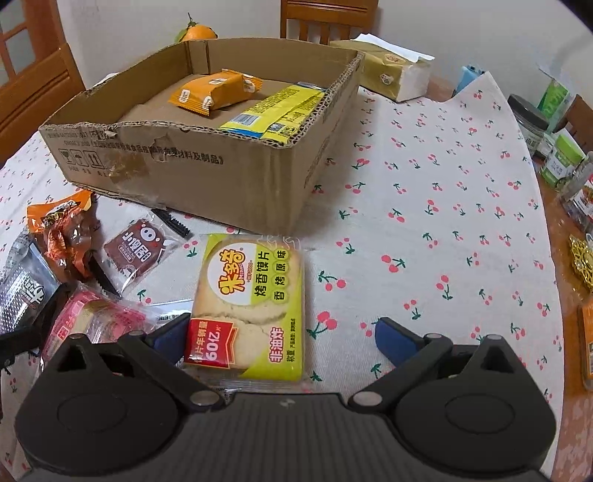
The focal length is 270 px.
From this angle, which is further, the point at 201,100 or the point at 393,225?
the point at 201,100

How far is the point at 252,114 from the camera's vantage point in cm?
21.6

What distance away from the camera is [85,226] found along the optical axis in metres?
0.168

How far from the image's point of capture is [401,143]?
25.5 cm

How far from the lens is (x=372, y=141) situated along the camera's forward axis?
0.252m

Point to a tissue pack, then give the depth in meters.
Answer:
[392,70], 0.280 meters

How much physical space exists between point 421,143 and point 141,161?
27.1 cm

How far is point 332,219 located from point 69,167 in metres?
0.245

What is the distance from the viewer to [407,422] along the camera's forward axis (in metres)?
0.044

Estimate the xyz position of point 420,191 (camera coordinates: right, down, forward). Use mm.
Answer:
(116, -55, 216)

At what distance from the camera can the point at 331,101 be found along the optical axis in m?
0.153

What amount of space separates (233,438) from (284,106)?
251 mm

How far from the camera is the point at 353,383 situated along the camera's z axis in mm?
134

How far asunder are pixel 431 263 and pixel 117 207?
25.3 centimetres

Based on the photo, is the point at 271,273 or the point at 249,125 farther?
the point at 249,125

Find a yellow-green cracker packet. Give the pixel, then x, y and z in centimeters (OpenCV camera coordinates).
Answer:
(255, 296), at (-1.6, 2.2, 14.0)

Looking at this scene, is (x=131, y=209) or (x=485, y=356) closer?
(x=485, y=356)

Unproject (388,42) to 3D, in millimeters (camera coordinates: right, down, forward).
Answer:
(420, -875, 831)

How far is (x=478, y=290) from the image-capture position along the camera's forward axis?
0.163 meters
